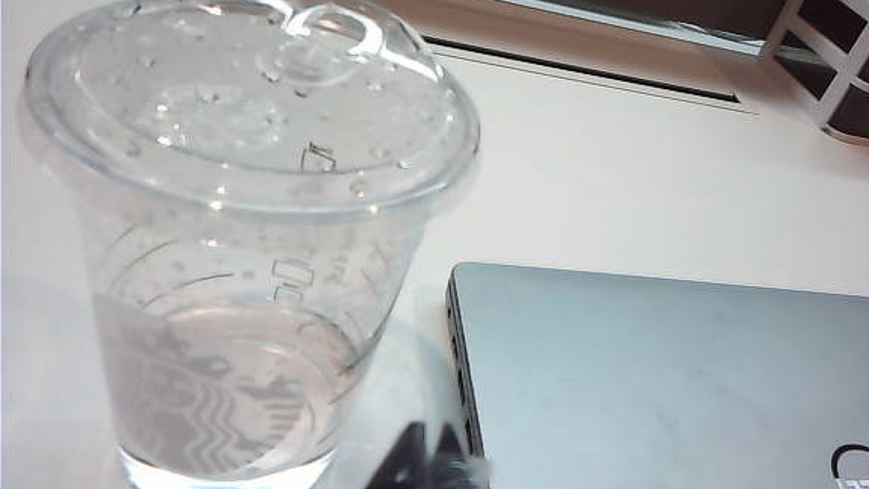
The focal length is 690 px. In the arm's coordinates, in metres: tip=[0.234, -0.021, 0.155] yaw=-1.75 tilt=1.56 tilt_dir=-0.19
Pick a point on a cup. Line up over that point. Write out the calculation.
Cup: at (258, 143)
Going straight down, the gripper lands: below the image
Error right in the image ≈ -0.042 m
Error up in the image ≈ 0.060 m
Image right, in the arm's axes = (cos(yaw), sin(yaw)) = (cos(-1.75), sin(-1.75)) = (-0.178, -0.984)
Image up, in the arm's axes = (-sin(yaw), cos(yaw)) = (0.984, -0.178)
Move = error right × image right + error up × image up = -0.042 × (-0.178, -0.984) + 0.060 × (0.984, -0.178) = (0.067, 0.031) m
New position = tip + move = (0.234, -0.021) + (0.067, 0.031) = (0.301, 0.010) m
Distance to move = √(0.067² + 0.031²) = 0.074 m
Lined up before the move (within 0.02 m)? 0.074 ≥ 0.02, so no
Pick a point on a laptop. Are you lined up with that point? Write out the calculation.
Laptop: at (638, 406)
Going straight down, the gripper lands: below the image
Error right in the image ≈ 0.097 m
Error up in the image ≈ 0.129 m
Image right, in the arm's axes = (cos(yaw), sin(yaw)) = (cos(-1.75), sin(-1.75)) = (-0.178, -0.984)
Image up, in the arm's axes = (-sin(yaw), cos(yaw)) = (0.984, -0.178)
Move = error right × image right + error up × image up = 0.097 × (-0.178, -0.984) + 0.129 × (0.984, -0.178) = (0.110, -0.118) m
New position = tip + move = (0.234, -0.021) + (0.110, -0.118) = (0.344, -0.139) m
Distance to move = √(0.110² + (-0.118)²) = 0.161 m
Lined up (within 0.02 m)? 0.161 ≥ 0.02, so no
